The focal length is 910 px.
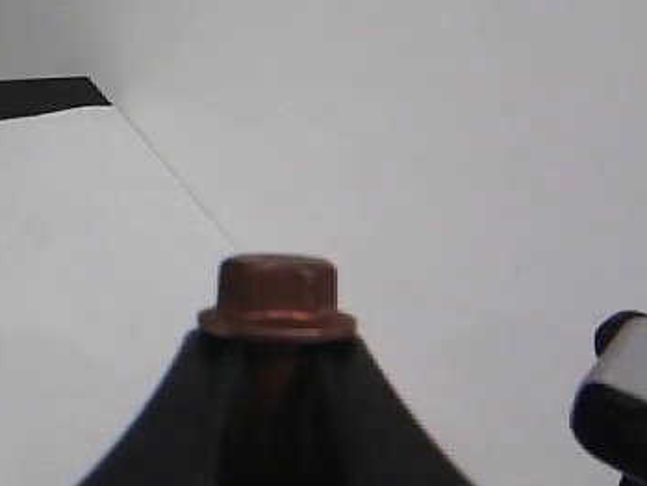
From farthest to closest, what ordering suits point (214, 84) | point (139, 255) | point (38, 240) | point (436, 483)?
point (214, 84) → point (139, 255) → point (38, 240) → point (436, 483)

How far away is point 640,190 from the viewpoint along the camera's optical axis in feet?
2.18

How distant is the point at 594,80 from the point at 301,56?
235mm

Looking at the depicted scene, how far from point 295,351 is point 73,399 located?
1.660 ft

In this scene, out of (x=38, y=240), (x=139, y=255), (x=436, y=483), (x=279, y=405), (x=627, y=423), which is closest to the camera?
(x=436, y=483)

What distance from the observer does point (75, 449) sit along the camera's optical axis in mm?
560

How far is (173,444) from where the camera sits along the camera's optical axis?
0.09m

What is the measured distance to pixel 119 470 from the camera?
3.27 inches

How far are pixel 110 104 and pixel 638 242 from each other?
483mm

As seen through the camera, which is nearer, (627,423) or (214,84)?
(627,423)

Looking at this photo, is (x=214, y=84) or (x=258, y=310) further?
(x=214, y=84)

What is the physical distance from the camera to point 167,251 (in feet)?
2.50

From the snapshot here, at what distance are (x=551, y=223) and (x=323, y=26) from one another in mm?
237

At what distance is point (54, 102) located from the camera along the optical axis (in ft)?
2.61

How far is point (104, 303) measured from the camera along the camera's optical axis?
2.180ft

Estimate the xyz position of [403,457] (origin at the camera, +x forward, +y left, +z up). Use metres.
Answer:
(0.088, -0.007, -0.020)

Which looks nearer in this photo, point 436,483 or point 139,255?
point 436,483

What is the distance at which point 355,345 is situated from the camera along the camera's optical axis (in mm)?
114

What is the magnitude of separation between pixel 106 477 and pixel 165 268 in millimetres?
671

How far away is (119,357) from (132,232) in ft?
0.45

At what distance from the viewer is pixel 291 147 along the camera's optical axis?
0.78 meters

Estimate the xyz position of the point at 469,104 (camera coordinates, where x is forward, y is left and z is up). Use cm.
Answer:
(70.1, -11.2, 10.6)

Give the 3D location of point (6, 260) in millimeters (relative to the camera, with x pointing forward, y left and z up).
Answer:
(624, 218, -12)
